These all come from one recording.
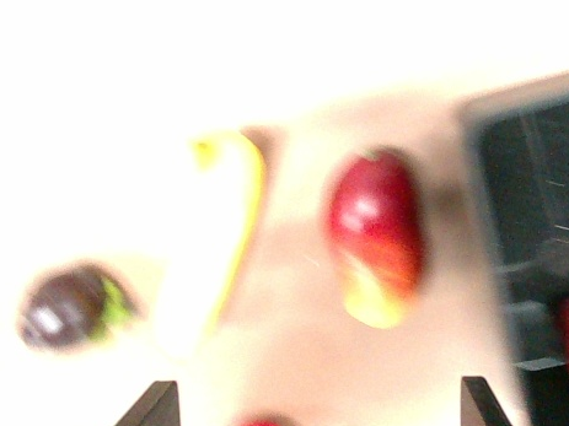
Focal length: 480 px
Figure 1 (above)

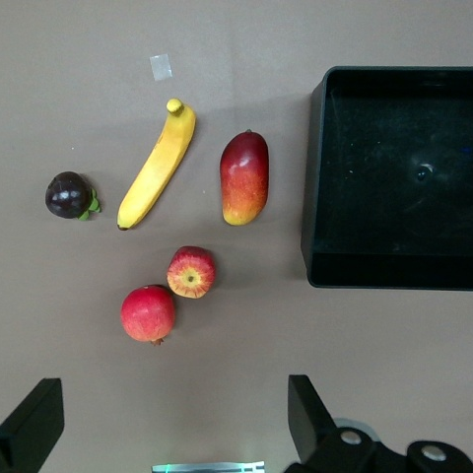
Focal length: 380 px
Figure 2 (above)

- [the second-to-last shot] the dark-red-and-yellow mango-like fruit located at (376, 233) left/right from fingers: 24 millimetres right
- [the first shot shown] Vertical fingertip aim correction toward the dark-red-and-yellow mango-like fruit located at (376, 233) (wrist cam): up
